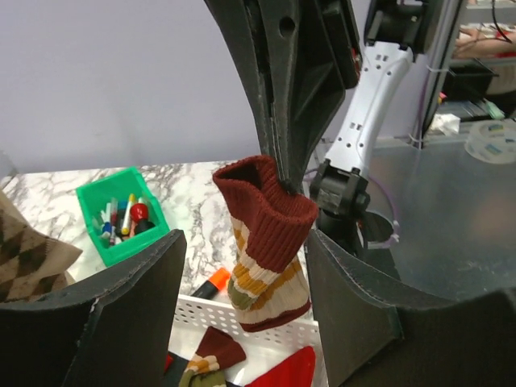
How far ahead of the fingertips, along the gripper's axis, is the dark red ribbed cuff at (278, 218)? 1.1 centimeters.
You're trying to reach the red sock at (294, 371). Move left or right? Right.
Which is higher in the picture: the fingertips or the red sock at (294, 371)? The fingertips.
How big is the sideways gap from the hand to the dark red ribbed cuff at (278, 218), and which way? Right 1.6 centimeters.
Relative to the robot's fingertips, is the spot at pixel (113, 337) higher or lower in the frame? Lower.
